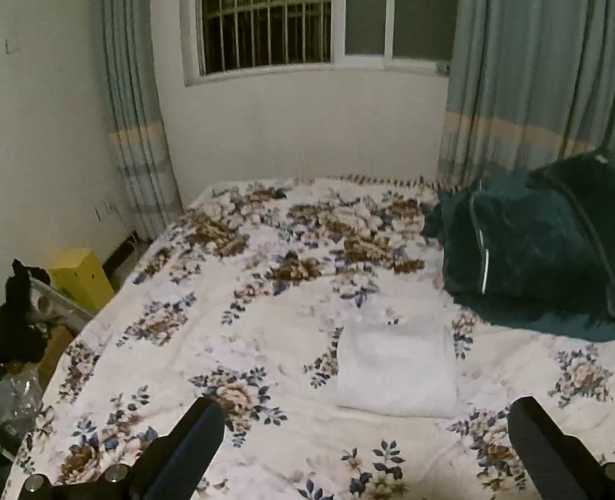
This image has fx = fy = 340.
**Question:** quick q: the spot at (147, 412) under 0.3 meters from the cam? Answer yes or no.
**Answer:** No.

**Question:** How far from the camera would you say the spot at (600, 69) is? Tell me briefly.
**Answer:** Close to 0.920 meters.

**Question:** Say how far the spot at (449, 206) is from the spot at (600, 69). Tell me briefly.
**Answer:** 1.039 meters

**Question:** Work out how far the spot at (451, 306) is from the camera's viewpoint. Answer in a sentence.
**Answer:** The depth is 0.801 meters.

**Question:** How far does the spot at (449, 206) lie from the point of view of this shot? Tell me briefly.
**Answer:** Roughly 1.005 meters from the viewpoint.

